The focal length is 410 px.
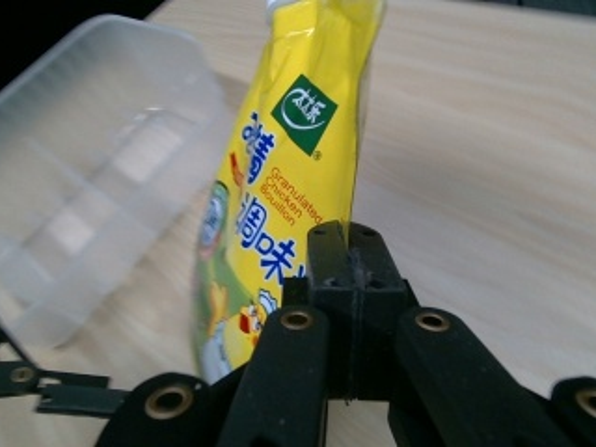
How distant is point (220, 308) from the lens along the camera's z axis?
0.16 metres

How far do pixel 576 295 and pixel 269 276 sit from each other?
0.550 feet

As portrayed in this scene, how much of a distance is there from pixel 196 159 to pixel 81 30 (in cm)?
15.9

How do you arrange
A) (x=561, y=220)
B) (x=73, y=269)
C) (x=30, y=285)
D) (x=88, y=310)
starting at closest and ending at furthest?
1. (x=561, y=220)
2. (x=73, y=269)
3. (x=88, y=310)
4. (x=30, y=285)

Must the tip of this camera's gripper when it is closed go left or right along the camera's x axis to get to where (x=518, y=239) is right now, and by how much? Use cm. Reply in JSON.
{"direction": "right", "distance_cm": 11.4}

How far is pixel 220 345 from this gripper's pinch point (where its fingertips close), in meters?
0.08

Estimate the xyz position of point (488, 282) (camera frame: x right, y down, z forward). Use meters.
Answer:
(0.103, 0.032, 0.217)

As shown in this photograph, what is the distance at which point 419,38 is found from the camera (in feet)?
1.10

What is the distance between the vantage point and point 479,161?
25.8 centimetres

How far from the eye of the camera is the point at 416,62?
0.32m

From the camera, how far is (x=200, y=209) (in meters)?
0.31

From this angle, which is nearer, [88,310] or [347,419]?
[347,419]

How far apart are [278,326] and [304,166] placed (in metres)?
0.06

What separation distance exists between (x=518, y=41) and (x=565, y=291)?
0.20 metres

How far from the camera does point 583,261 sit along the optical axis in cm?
20.7

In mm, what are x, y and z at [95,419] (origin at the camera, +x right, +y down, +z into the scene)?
(-124, 121, 248)

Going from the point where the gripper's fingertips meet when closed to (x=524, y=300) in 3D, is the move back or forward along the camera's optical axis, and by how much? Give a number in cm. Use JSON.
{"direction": "forward", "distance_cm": 9.4}

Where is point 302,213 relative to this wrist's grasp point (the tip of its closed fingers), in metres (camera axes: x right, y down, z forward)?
(-0.008, -0.009, -0.001)

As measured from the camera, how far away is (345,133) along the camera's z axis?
0.10 m

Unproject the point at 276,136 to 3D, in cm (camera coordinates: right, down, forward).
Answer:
(-0.6, -2.5, 11.9)

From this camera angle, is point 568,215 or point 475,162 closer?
point 568,215

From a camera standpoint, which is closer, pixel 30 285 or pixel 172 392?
pixel 172 392

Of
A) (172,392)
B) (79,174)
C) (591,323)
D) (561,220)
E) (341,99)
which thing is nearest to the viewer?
(172,392)

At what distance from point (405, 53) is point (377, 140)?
9.5 centimetres

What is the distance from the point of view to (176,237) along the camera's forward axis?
11.99 inches

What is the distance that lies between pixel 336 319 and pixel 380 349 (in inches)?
0.40

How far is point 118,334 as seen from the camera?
27.5cm
